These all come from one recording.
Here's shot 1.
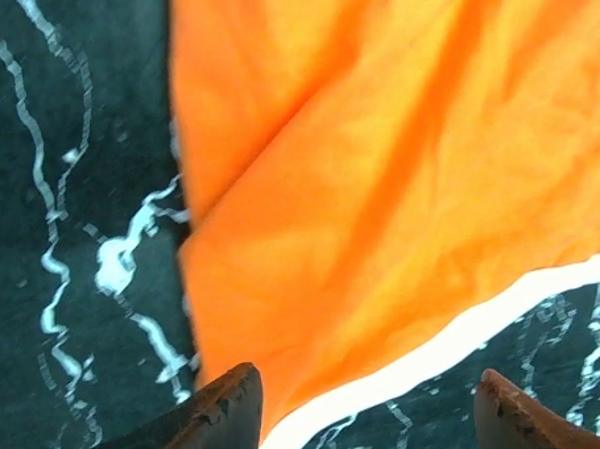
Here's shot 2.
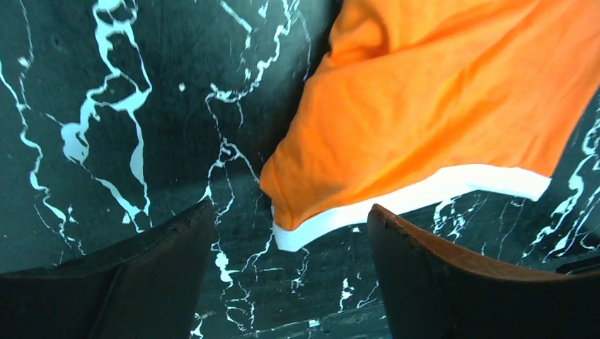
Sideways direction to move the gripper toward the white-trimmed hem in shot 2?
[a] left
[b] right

[b]

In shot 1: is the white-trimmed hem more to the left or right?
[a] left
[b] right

[b]

